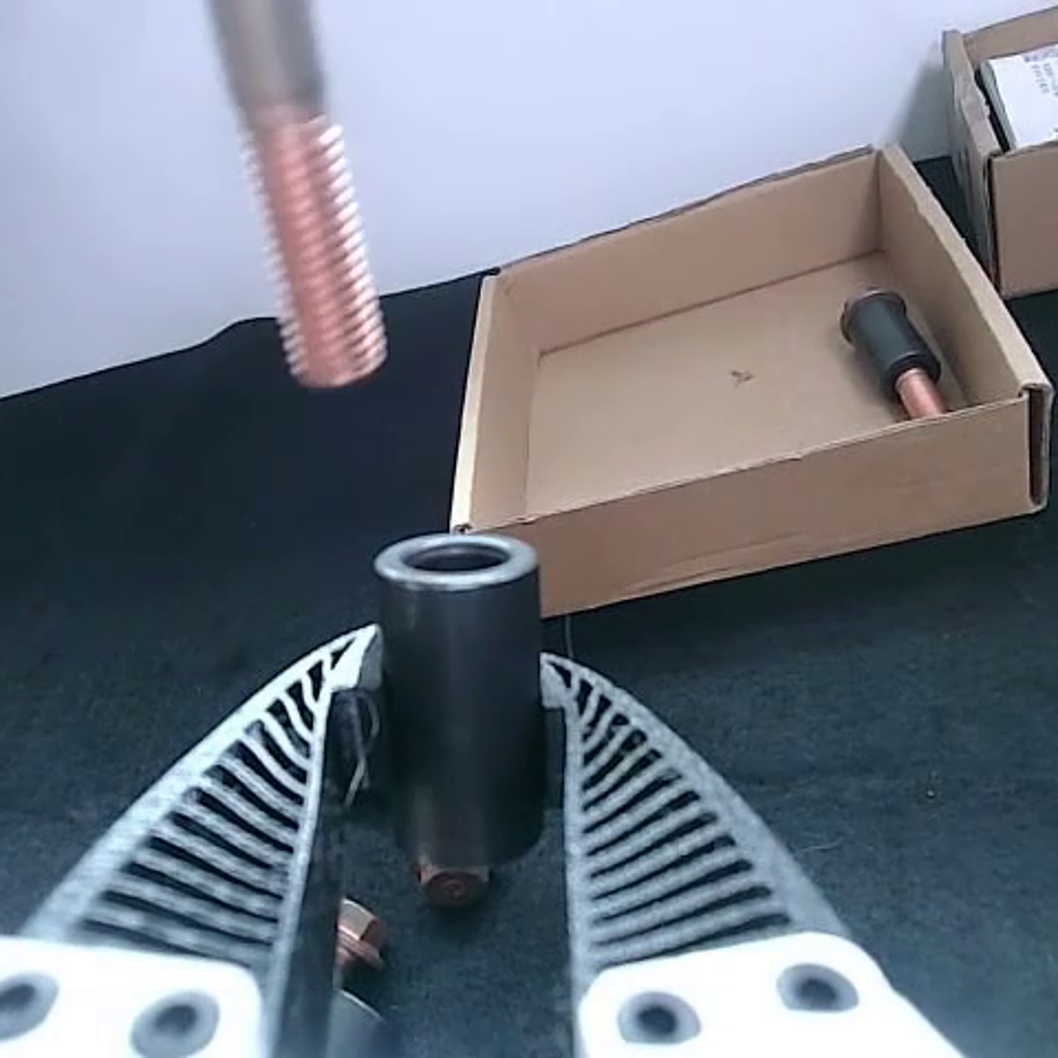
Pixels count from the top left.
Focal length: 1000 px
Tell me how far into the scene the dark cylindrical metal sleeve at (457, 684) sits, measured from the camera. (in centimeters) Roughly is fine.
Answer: 12 cm
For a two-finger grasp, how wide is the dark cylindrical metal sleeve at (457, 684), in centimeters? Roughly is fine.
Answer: 2 cm
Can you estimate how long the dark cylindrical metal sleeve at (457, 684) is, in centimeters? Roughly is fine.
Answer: 4 cm
